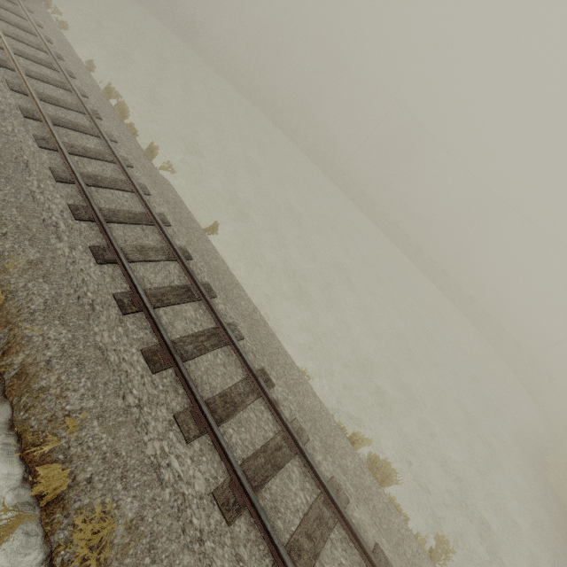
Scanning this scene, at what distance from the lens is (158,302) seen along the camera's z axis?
647 centimetres

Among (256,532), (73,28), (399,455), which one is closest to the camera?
(256,532)

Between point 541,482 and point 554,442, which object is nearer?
point 541,482

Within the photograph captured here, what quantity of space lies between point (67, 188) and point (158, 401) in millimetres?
5979

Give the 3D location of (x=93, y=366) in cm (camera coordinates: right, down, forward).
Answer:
(-335, 146, 500)

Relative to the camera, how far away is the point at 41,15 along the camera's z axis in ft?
45.4

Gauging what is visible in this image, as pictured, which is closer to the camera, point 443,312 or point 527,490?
point 527,490

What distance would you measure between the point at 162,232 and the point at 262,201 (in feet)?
36.0

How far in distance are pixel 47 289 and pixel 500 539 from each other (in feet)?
49.5

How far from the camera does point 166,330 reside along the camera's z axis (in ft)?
20.3

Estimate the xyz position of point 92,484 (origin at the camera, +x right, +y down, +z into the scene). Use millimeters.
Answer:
(-2728, 2867, 4051)

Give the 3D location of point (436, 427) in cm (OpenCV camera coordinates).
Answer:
(649, 611, 1203)

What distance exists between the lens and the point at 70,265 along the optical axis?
5.96m

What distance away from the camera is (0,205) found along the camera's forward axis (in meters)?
6.02

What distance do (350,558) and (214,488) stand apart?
2992 millimetres

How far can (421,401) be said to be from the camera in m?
12.8

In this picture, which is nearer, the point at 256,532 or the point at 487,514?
the point at 256,532

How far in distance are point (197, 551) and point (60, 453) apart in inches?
96.9

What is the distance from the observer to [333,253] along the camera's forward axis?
63.3 feet

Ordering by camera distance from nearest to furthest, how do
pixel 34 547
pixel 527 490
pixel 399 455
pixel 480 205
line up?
pixel 34 547 < pixel 399 455 < pixel 527 490 < pixel 480 205

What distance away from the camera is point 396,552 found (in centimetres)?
603

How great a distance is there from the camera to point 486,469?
11.9 m
